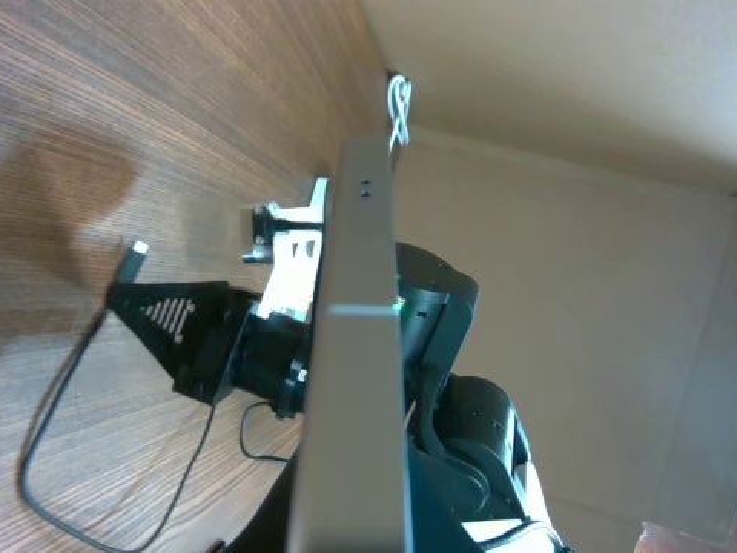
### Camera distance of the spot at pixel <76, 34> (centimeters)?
Its depth is about 25.3 centimeters.

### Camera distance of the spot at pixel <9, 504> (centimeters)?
Its depth is about 30.0 centimeters.

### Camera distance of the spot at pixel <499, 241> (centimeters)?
Its depth is about 98.1 centimeters.

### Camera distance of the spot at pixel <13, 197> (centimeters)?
Its depth is about 24.5 centimeters.

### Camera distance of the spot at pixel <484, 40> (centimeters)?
Its depth is about 62.1 centimeters.

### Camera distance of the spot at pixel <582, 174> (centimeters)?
Its depth is about 96.0 centimeters.

